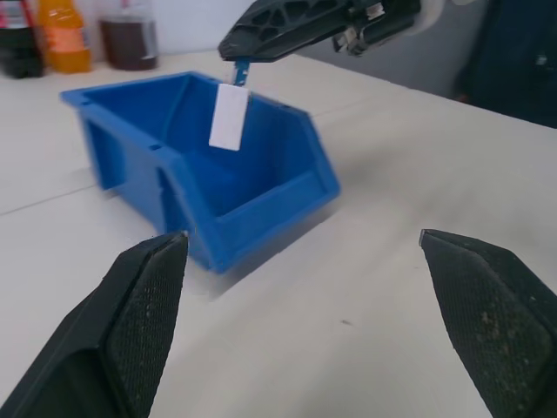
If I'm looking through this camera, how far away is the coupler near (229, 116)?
19.1 cm.
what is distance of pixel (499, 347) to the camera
6.8 cm.
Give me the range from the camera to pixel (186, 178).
18.0 cm.
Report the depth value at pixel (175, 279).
9.1 cm.
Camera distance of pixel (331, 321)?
20.0 cm.
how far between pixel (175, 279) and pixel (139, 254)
1.6 cm.
